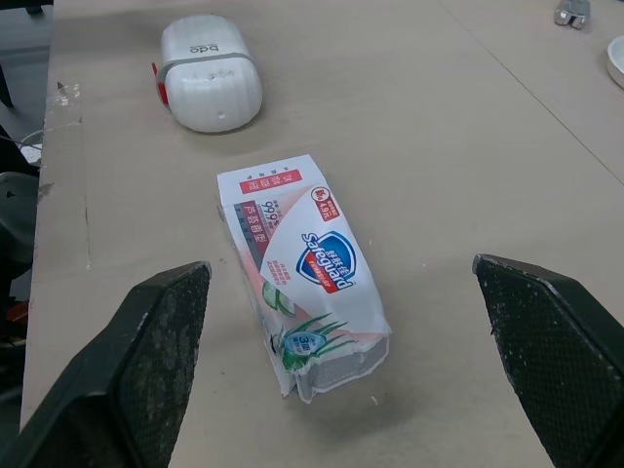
The camera sees the spot at pixel (232, 59) at a depth of 26.1 cm.
The 3D distance between the spot at pixel (543, 143) and the spot at pixel (407, 196) comes to 13.2 cm.
The z-distance from the camera to the spot at pixel (543, 143) is 29.4 cm.
Of the spot at pixel (185, 283) and the spot at pixel (472, 42), the one with the larger depth is the spot at pixel (472, 42).
Measured from the camera, the spot at pixel (282, 261) is 17.9 cm away.
From the viewpoint of this photo, the spot at pixel (74, 143) is 27.0 cm away.
